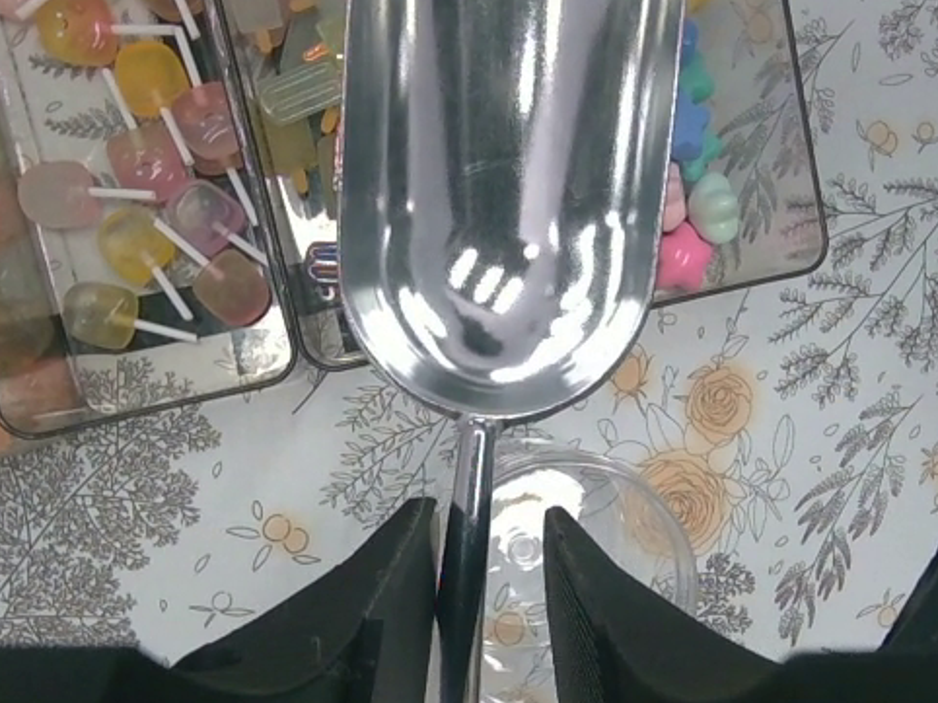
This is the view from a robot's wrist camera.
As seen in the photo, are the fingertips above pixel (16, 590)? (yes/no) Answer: Yes.
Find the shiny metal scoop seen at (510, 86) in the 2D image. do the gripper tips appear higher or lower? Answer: In the 2D image, the gripper tips appear lower than the shiny metal scoop seen at (510, 86).
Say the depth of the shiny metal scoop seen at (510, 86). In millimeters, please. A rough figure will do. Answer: Its depth is about 131 mm.
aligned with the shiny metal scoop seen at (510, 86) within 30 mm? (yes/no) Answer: no
